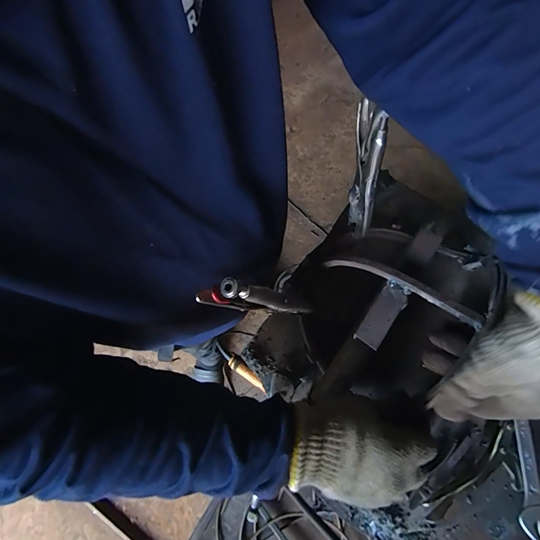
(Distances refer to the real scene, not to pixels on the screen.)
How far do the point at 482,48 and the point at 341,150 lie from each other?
1.373 meters

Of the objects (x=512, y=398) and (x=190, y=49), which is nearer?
(x=190, y=49)

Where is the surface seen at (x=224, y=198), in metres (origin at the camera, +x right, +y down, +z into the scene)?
(-0.036, -0.056, 0.251)

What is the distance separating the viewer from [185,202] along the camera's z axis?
0.772 feet

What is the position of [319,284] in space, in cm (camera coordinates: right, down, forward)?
(6.6, 1.9, 42.1)

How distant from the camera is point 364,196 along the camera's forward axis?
1.180 ft

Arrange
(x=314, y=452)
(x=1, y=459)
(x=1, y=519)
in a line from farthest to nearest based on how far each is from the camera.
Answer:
(x=1, y=519), (x=314, y=452), (x=1, y=459)

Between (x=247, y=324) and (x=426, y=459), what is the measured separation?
0.971m

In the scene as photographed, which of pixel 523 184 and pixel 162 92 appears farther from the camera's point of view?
pixel 523 184

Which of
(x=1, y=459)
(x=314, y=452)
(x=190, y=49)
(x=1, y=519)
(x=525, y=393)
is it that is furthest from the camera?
(x=1, y=519)

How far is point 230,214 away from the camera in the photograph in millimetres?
264

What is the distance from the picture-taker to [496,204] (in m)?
0.224

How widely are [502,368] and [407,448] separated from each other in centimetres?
10.5

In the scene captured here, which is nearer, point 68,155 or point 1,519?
point 68,155

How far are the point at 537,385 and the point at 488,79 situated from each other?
8.06 inches

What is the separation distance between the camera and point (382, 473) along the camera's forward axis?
0.870 feet

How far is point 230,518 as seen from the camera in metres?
0.612

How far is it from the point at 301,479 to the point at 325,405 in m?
0.073

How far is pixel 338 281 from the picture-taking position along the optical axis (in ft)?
1.393

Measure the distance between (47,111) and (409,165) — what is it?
2.337 ft

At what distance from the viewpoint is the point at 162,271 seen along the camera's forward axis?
0.804 ft

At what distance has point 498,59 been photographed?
0.179m

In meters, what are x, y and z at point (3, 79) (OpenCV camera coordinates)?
(-0.109, -0.078, 0.130)
